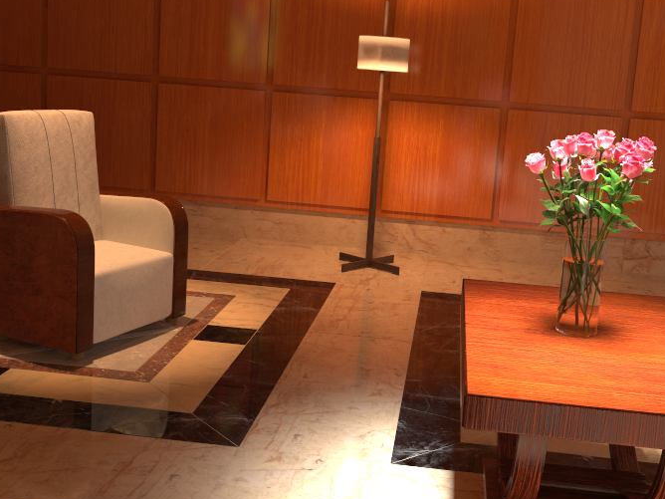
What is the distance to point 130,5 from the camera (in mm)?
6022

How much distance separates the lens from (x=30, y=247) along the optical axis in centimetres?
362

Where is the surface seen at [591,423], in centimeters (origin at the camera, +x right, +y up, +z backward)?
(59, -40, -201)

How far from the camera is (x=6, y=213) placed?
12.0 feet

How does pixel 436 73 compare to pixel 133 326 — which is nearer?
pixel 133 326

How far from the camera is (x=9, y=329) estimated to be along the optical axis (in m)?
3.75

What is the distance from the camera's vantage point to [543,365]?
7.44 feet

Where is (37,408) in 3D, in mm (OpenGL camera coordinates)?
(-1029, -554, -3168)

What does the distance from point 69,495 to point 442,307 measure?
2.61 meters

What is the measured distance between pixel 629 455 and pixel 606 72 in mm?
3513

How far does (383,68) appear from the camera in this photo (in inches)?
198

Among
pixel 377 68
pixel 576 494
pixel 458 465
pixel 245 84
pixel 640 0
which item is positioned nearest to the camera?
pixel 576 494

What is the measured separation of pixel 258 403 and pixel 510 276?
2.72 m

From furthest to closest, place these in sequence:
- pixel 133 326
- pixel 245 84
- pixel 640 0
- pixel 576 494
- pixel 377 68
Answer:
pixel 245 84 > pixel 640 0 > pixel 377 68 > pixel 133 326 > pixel 576 494

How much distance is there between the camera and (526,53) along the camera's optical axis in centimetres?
571

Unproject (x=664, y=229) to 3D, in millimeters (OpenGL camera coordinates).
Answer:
(2221, 132, -5803)

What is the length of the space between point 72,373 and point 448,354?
162 cm

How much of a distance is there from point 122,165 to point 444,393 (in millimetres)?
3535

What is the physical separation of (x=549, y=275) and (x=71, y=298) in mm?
3253

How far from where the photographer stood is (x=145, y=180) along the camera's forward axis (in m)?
6.25

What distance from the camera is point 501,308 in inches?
110

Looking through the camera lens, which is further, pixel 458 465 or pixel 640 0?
pixel 640 0

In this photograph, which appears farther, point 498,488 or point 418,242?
point 418,242
